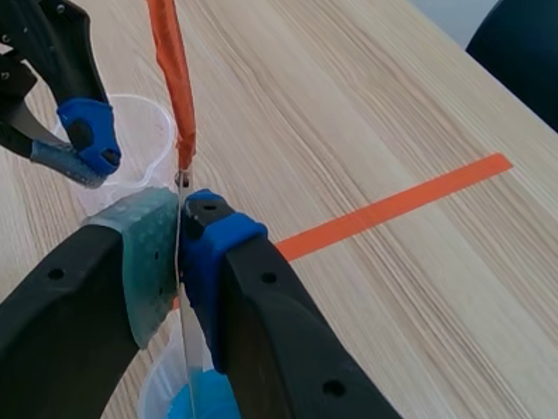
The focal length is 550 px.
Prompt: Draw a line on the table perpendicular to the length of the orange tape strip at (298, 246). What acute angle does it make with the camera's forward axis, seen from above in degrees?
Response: 27

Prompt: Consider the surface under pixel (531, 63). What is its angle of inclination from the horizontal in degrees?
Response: 65

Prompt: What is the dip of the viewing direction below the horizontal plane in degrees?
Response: 55

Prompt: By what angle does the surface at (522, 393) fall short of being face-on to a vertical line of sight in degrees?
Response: 0

